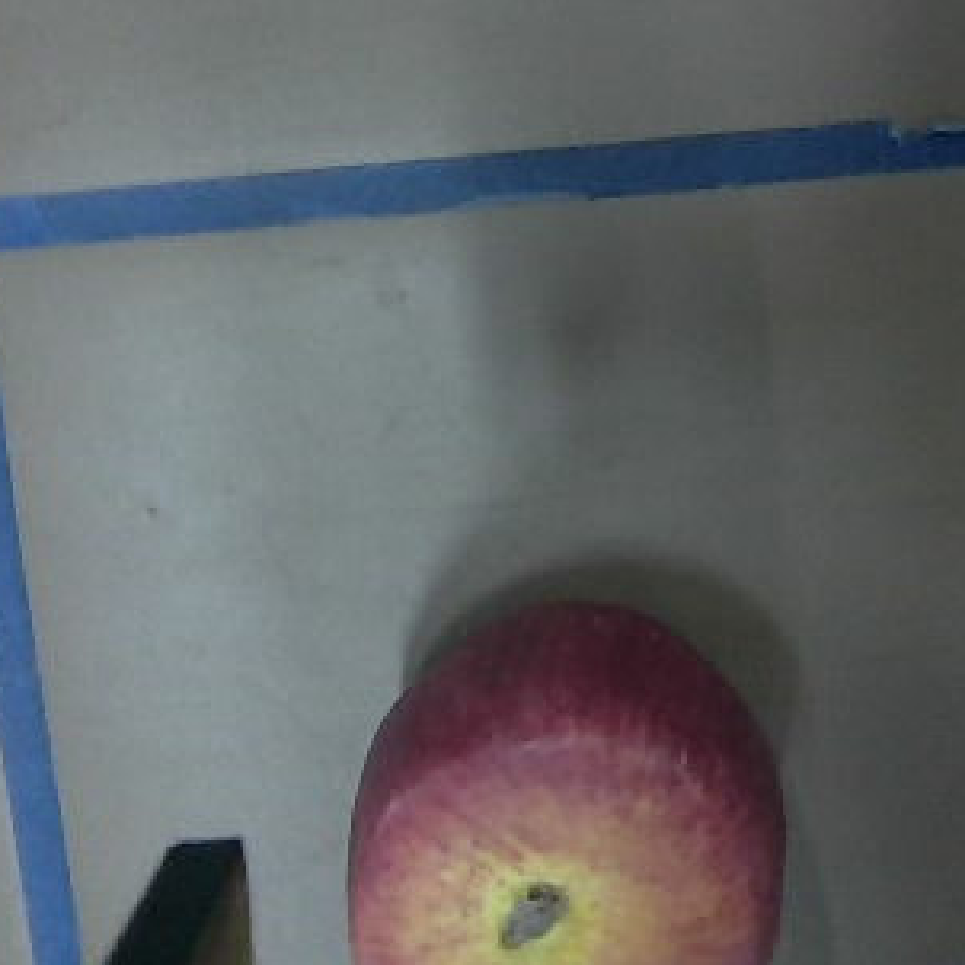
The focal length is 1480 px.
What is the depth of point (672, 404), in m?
0.279
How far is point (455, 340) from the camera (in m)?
0.278
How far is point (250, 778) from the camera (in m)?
0.292
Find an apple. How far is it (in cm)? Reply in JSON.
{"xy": [563, 841], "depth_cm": 22.6}
